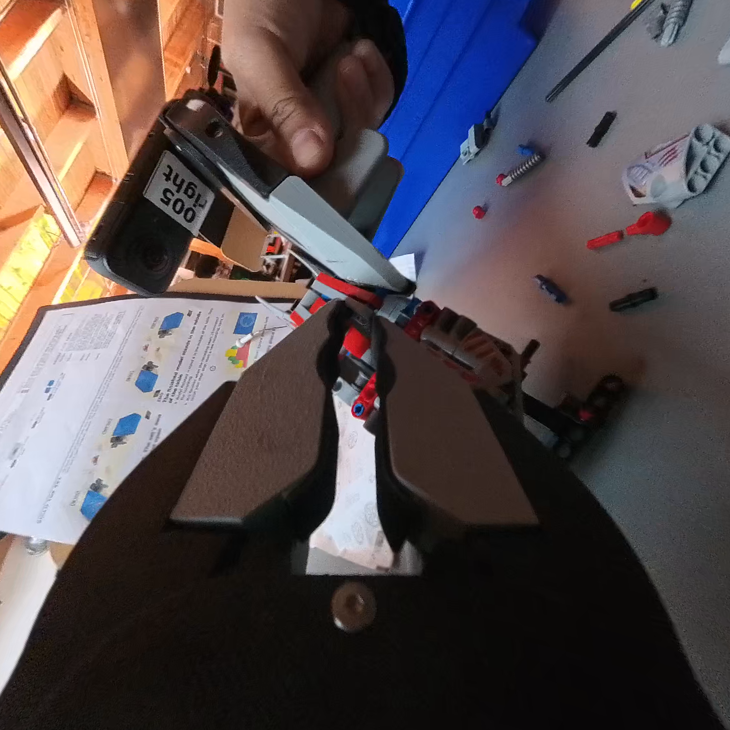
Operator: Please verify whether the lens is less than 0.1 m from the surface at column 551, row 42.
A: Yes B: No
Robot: B
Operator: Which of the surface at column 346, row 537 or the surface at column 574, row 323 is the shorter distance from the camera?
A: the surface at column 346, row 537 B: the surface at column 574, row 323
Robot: B
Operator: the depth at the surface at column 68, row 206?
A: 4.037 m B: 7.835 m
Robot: A
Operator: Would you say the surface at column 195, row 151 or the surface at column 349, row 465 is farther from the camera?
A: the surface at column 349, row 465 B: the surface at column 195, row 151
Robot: A
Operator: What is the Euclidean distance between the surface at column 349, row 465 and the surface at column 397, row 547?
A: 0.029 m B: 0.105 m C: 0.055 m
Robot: B
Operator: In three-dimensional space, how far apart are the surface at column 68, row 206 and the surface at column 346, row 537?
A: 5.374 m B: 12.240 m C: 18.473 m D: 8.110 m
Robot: A
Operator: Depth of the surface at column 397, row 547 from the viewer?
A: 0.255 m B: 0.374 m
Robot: A
